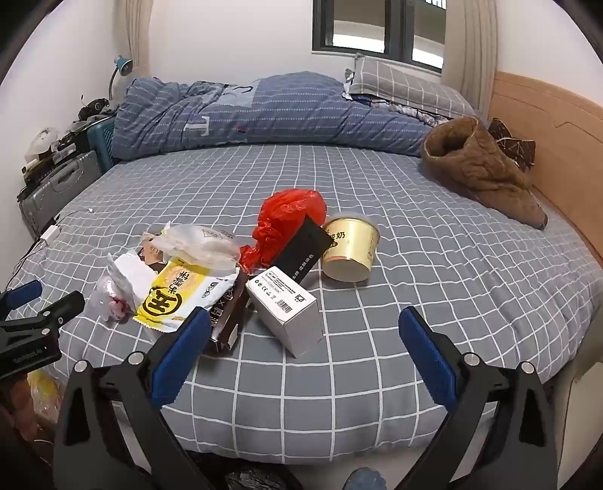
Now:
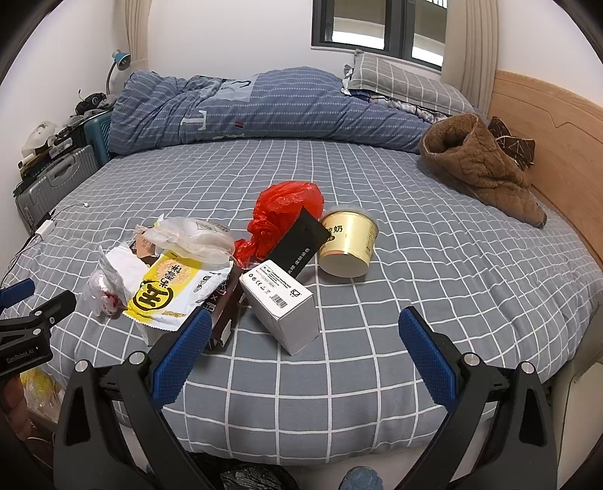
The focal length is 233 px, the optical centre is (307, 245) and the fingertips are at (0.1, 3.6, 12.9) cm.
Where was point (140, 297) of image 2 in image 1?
[149, 303]
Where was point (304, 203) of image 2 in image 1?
[307, 210]
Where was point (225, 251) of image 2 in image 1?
[231, 258]
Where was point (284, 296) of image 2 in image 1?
[289, 301]
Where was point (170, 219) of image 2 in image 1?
[176, 227]
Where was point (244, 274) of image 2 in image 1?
[250, 281]
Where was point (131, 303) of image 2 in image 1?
[141, 309]
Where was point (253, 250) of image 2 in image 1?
[258, 256]
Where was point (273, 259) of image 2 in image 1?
[278, 266]
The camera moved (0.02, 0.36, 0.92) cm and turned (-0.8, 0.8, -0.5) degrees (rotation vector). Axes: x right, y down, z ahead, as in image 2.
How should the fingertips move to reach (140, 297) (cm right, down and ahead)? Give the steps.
Match in image 1: (149, 303)
Lens distortion: too large to triangulate
Depth ≈ 17.6 cm
Right of the camera ≈ -16.0 cm
Down from the camera ≈ 5.0 cm
Offset = (right, down, depth) - fingertips = (-16.0, 5.0, 17.6) - (0.1, 3.6, 12.9) = (-16.1, 1.4, 4.7) cm
Between the fingers? no
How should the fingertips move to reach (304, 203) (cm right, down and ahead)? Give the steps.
Match in image 1: (307, 210)
Lens distortion: small
Without the rotation = (307, 210) rotated by (0.8, -0.8, 0.5) degrees = (304, 207)
Parallax in y = 207 - 203 = 4 px, too small to triangulate
Depth ≈ 28.5 cm
Right of the camera ≈ -0.4 cm
Down from the camera ≈ -5.3 cm
Offset = (right, down, depth) - fingertips = (-0.4, -5.3, 28.5) - (0.1, 3.6, 12.9) = (-0.5, -8.9, 15.6) cm
Between the fingers? no
